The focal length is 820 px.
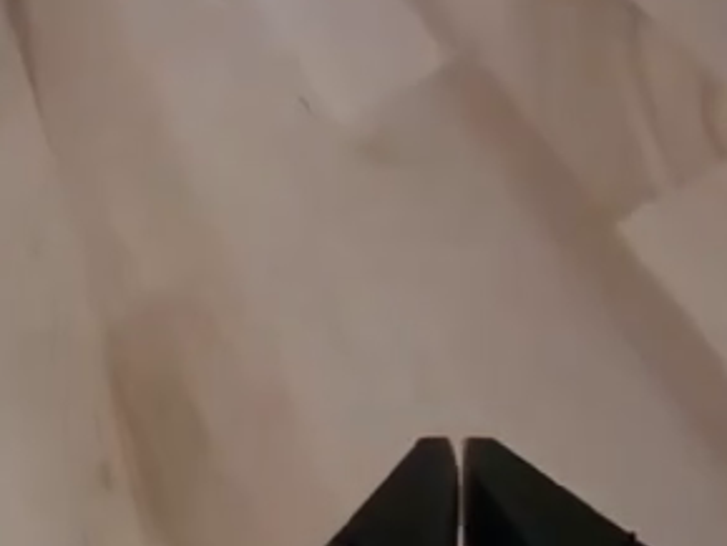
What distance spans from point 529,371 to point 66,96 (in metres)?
0.21

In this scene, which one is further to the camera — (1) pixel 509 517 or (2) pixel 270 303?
(2) pixel 270 303

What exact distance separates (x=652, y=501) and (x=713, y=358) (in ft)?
0.12

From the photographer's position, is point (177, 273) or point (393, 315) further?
point (177, 273)

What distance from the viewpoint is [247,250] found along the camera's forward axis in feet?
0.78

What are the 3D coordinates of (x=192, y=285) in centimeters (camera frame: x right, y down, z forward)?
(-4.9, 0.4, 23.9)

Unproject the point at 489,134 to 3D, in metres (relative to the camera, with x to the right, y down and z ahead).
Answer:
(0.036, -0.038, 0.230)

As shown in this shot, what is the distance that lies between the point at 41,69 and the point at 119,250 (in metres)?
0.11

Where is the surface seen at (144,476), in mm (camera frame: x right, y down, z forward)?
(-57, 53, 211)

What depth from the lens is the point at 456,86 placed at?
0.24m

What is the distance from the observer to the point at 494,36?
0.818 ft

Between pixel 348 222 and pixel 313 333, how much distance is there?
0.04 metres

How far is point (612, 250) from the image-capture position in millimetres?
198

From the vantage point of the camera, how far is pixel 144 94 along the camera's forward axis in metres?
0.29

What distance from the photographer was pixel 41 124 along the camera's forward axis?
306 millimetres

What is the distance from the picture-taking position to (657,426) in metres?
0.17

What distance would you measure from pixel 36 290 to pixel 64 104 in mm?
81

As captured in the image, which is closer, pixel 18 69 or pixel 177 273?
pixel 177 273

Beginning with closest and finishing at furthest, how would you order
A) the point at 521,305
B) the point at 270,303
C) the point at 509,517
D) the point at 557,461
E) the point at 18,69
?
the point at 509,517, the point at 557,461, the point at 521,305, the point at 270,303, the point at 18,69

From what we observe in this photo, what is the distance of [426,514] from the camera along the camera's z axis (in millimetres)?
78

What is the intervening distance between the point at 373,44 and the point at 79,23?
0.13m

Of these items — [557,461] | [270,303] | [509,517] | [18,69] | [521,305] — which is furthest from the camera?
[18,69]

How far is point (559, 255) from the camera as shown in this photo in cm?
20.3
